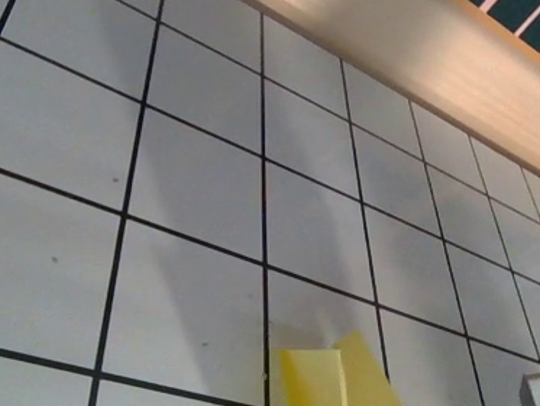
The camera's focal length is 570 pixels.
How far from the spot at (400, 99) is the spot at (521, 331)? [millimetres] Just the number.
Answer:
279
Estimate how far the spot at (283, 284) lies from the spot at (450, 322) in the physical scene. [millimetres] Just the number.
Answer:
170
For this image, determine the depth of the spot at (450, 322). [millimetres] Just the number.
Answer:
466
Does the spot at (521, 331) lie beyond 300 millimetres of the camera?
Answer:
Yes.
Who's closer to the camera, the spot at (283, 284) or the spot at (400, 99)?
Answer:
spot at (283, 284)
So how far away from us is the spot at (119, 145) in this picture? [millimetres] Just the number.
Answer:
368
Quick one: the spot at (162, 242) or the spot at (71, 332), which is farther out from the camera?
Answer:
spot at (162, 242)
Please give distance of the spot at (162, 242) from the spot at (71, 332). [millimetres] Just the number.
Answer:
84
